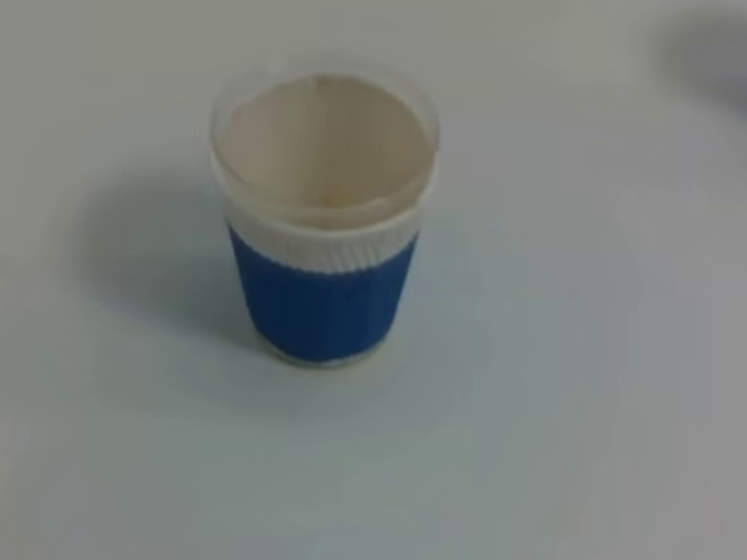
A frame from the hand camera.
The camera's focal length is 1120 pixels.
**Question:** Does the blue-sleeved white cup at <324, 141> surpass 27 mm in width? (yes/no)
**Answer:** Yes.

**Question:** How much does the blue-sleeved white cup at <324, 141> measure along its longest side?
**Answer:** ~11 cm.

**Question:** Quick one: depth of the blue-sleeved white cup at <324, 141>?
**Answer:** ~38 cm.

